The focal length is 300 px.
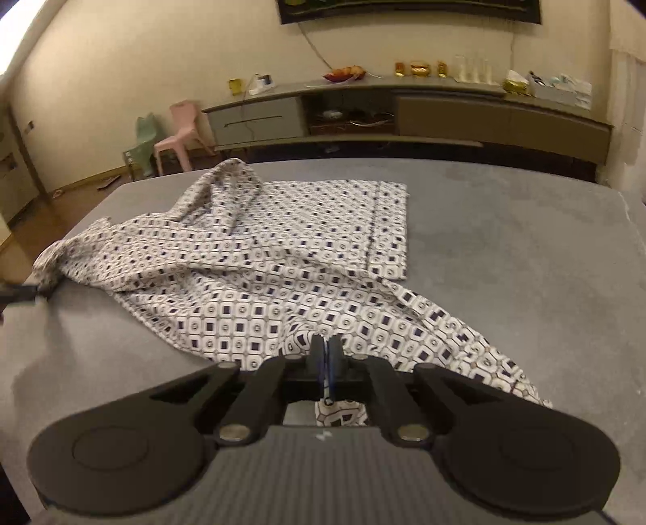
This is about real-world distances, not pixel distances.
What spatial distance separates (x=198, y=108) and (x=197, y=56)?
43.1 centimetres

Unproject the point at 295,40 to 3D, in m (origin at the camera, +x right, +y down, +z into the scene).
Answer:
(-0.180, -1.423, 1.401)

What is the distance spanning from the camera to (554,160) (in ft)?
3.932

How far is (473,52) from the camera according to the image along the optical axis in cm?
109.4

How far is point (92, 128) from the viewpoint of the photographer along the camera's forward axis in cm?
221.0

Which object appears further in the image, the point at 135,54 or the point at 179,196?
the point at 135,54

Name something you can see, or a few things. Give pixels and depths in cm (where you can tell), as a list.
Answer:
- patterned shirt (282, 258)
- matte grey table (504, 242): 29.7 cm

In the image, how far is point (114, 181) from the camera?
2465 mm

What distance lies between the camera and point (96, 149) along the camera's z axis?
94.97 inches

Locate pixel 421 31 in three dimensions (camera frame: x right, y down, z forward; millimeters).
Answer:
(523, -1335, 1178)

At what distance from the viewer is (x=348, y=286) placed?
10.60 inches

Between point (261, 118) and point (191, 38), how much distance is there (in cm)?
98.9

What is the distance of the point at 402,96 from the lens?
47.97 inches

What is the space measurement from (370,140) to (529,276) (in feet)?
4.953

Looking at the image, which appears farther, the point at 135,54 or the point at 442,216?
the point at 135,54

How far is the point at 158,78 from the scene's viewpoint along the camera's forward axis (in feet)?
5.703

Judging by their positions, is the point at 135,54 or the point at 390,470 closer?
the point at 390,470

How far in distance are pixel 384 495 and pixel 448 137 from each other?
1.542 metres
